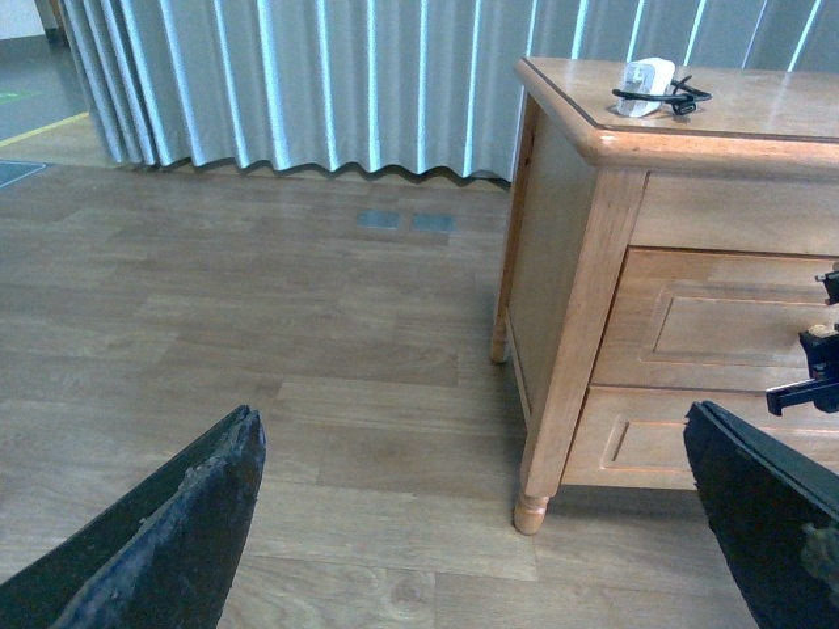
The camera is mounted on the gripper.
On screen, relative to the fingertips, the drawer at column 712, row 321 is higher.
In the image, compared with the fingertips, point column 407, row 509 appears lower.
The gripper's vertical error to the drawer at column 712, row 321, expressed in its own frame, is 167 mm down.
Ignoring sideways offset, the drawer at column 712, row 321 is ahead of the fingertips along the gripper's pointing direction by 326 mm.
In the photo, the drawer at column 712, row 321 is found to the right of the gripper.
